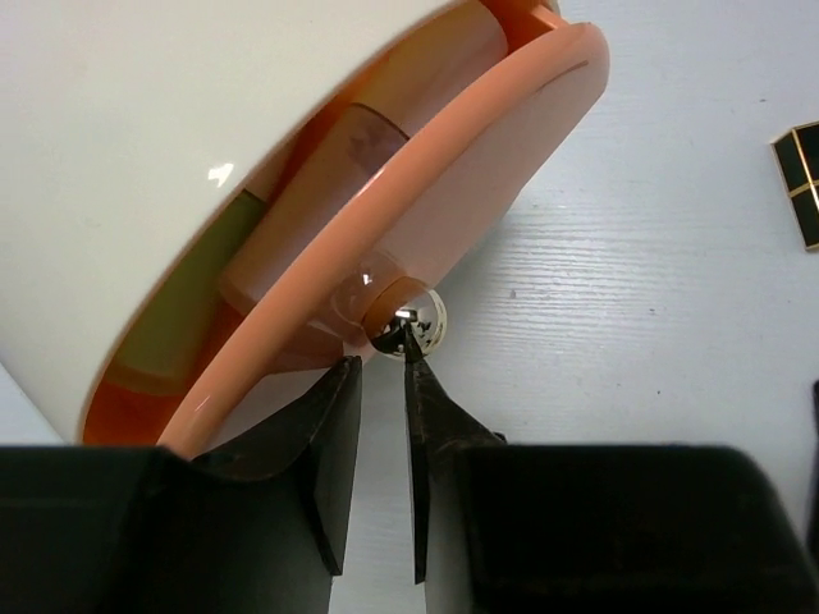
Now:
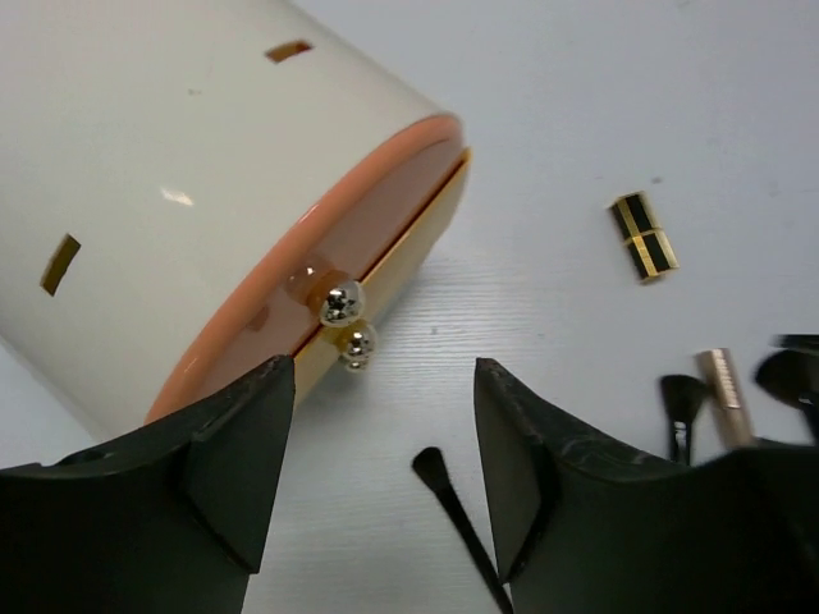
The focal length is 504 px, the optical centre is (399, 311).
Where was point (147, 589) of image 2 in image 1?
on the gripper
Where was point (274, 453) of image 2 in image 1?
on the gripper
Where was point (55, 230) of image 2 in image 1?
out of view
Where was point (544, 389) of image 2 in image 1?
[647, 379]
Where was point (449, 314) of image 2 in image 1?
[534, 274]
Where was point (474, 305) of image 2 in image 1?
[566, 265]
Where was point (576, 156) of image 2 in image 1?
[735, 68]
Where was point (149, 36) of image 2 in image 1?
out of view
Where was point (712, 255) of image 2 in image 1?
out of view
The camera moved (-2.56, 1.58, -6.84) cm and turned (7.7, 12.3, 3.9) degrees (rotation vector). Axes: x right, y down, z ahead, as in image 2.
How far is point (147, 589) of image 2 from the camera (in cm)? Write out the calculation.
Same point in image 1: it moves with the camera, so can't triangulate
Depth by eye ≈ 7.1 cm
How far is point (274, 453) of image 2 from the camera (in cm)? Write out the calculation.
Same point in image 1: it moves with the camera, so can't triangulate
Depth by eye ≈ 13.0 cm
